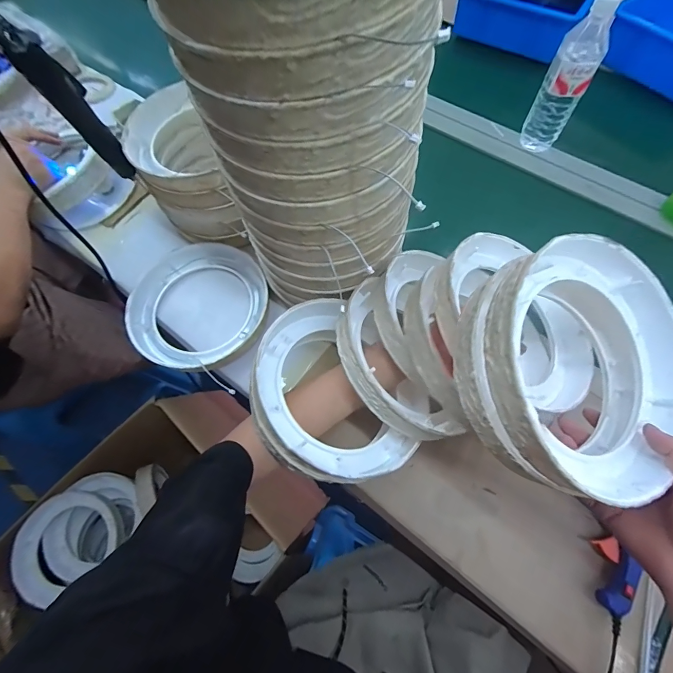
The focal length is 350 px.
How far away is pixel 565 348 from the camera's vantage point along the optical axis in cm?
45.2

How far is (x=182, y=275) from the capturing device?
0.60m

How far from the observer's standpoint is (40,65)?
1.367 feet

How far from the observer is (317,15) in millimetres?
200

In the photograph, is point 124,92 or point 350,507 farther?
point 350,507

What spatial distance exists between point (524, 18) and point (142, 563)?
3.802 ft

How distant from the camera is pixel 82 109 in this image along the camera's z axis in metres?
0.47

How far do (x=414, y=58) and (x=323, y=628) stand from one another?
642 mm

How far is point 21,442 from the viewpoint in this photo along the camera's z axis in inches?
54.65

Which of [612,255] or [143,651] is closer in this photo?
[143,651]

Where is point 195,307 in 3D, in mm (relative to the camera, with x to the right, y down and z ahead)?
(-236, -48, 591)

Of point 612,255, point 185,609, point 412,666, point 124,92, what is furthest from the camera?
point 124,92

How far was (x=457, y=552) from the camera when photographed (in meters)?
0.42

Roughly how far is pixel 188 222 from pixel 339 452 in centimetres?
41.5

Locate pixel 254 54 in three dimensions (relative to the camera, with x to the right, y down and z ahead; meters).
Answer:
(-0.050, -0.171, 0.214)

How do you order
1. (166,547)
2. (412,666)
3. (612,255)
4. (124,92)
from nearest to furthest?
1. (166,547)
2. (612,255)
3. (412,666)
4. (124,92)

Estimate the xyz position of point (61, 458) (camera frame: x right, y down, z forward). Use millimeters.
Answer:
(-981, 435, 1257)

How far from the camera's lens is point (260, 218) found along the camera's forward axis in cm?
36.4

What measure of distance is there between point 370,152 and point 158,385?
3.621ft

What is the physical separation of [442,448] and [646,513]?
0.673 feet

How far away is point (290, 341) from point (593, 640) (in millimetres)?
469

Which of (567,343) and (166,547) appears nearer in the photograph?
(166,547)

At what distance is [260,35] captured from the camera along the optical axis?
20.8 centimetres
